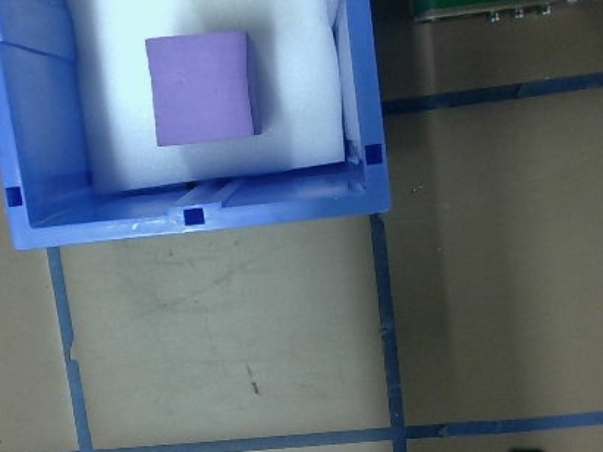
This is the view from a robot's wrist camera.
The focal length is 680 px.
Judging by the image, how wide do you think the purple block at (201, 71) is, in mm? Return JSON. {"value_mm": 59}
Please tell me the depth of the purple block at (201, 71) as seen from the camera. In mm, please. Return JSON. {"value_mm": 400}
